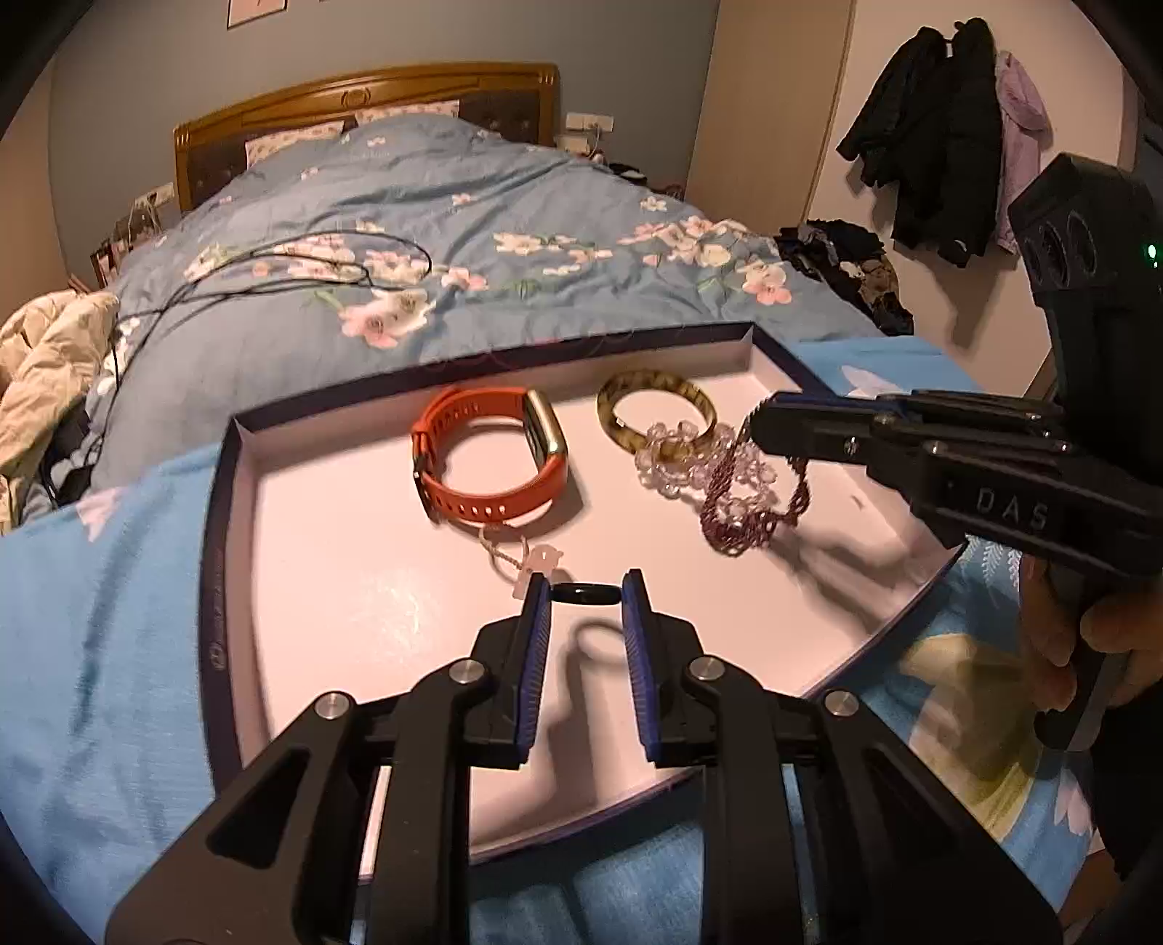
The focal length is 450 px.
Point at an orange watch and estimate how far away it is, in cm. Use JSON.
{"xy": [454, 408], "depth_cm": 19.6}
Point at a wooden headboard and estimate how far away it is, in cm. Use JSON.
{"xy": [510, 99], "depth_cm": 147.2}
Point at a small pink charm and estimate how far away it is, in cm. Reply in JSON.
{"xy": [543, 559], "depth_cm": 16.0}
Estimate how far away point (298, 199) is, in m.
0.650
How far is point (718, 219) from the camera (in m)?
2.057
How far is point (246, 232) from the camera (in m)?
0.519
